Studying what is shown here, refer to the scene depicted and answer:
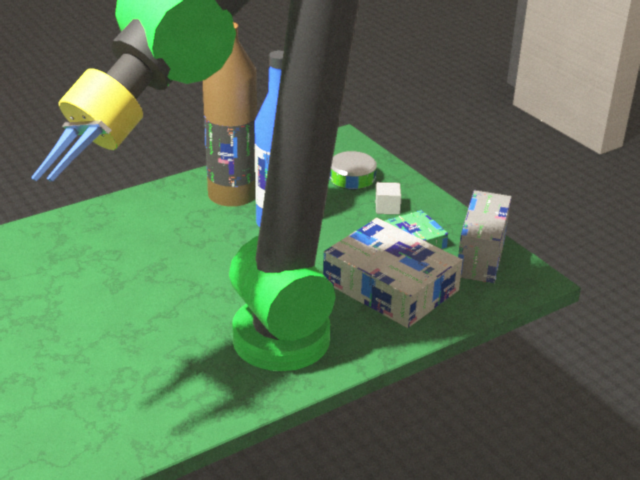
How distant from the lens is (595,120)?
3423mm

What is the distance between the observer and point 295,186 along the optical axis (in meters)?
1.289

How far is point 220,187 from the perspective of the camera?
1.743 meters

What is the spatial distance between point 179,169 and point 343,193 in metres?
1.592

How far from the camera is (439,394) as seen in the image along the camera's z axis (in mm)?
2452

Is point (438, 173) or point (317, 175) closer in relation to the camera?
point (317, 175)

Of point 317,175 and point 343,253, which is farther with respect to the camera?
point 343,253

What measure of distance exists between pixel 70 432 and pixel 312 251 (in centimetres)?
38.8

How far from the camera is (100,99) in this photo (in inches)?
44.68

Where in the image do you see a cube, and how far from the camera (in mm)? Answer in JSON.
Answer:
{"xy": [388, 198], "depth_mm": 1732}

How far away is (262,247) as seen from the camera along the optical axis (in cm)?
135.4

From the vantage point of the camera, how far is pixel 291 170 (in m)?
1.279

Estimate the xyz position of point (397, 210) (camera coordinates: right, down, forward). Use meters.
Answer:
(0.132, -0.050, 1.745)

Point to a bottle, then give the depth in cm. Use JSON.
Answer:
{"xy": [231, 130], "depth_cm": 167.8}

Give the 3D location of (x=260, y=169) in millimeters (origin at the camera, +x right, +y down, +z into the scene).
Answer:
(-96, -113, 1642)

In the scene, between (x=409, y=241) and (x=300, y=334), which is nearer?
(x=300, y=334)

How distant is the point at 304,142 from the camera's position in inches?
49.55

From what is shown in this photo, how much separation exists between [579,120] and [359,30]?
46.72 inches

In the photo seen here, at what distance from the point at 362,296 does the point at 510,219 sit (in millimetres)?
1660
